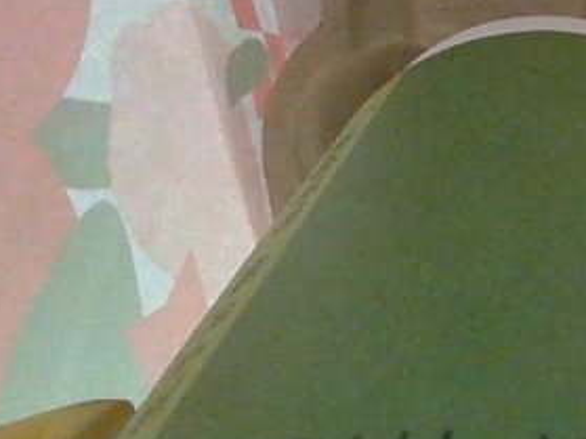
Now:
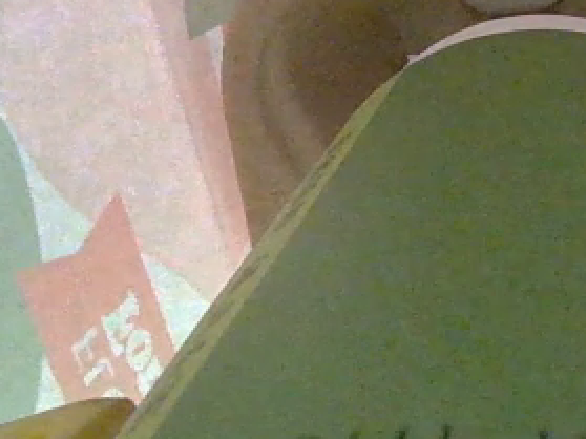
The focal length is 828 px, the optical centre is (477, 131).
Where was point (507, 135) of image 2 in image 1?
moved
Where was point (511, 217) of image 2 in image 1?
moved
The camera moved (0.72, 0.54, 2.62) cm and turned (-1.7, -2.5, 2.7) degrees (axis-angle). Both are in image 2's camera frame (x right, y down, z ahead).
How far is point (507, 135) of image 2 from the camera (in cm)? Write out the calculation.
In image 1: it moved, so can't triangulate
Estimated depth ≈ 8.5 cm
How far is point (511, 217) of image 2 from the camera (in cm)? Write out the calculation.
In image 1: it moved, so can't triangulate
Estimated depth ≈ 7.1 cm
